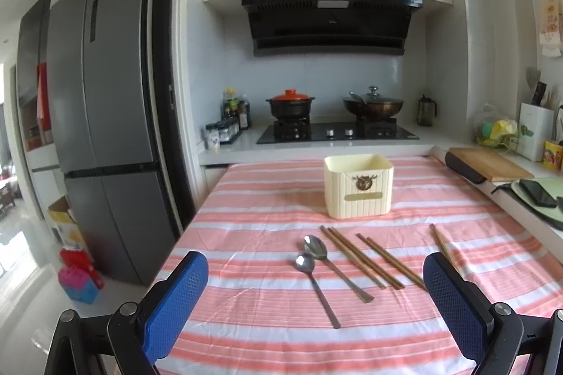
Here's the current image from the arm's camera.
Prompt: I need the actual distance from the coral-striped cloth at (x=258, y=330) to the fridge at (x=118, y=203), not the on-screen one. In centimetres, please.
Response: 116.4 centimeters

Prompt: From this vantage point, how far off is the small steel spoon at (x=304, y=262)? In centimetres, please.
Response: 46.9 centimeters

Prompt: Between the cream utensil box at (x=359, y=181) and the small steel spoon at (x=304, y=262), what's the distance? In centimetres, please.
Response: 23.3 centimeters

